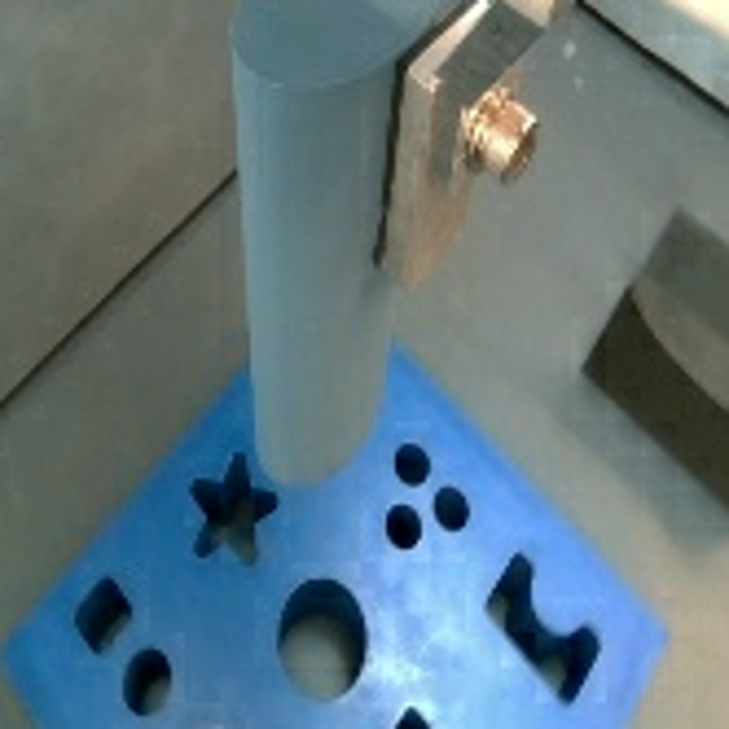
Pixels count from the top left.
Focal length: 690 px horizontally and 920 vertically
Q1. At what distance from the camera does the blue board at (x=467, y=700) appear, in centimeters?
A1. Approx. 32.9 cm.

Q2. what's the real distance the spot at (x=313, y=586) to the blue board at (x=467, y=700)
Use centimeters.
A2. Approx. 8.4 cm.

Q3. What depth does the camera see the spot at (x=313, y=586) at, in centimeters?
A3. Approx. 35.2 cm.

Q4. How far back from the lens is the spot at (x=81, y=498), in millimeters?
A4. Approx. 398 mm.

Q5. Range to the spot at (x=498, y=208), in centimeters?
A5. Approx. 50.8 cm.

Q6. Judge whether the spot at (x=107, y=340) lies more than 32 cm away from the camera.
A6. Yes.

